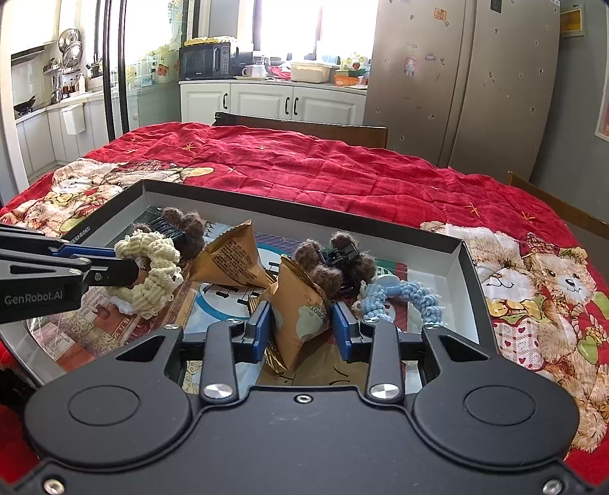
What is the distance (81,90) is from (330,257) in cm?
385.4

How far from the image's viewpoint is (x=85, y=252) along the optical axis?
148mm

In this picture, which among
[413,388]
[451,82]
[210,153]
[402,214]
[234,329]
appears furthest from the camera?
[451,82]

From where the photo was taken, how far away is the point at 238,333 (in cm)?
9.6

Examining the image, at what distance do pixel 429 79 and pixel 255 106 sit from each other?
3.638 feet

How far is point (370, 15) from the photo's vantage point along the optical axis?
1.498m

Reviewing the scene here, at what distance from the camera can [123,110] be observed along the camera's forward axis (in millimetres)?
1447

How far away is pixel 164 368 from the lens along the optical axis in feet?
0.202

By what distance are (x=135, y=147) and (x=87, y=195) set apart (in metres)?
0.201

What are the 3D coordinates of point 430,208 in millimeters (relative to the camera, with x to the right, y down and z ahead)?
(162, -40, 336)

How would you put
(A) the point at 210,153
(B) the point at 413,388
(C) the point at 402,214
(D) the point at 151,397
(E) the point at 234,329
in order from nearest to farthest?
(D) the point at 151,397
(E) the point at 234,329
(B) the point at 413,388
(C) the point at 402,214
(A) the point at 210,153

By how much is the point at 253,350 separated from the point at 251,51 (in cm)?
221.0

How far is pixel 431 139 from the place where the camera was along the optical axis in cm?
115.8

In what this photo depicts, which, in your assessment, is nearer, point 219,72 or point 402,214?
point 402,214

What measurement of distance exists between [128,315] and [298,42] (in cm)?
224.1

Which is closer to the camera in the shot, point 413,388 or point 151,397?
point 151,397

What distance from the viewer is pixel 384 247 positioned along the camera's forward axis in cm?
23.3

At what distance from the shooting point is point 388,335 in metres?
0.087

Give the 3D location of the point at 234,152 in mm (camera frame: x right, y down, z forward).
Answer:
(-113, -144, 441)

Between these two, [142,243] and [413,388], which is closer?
[413,388]

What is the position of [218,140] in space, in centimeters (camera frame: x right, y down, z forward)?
(-15.4, -18.1, 47.9)

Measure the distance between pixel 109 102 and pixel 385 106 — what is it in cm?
163.4

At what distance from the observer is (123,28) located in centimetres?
111.0
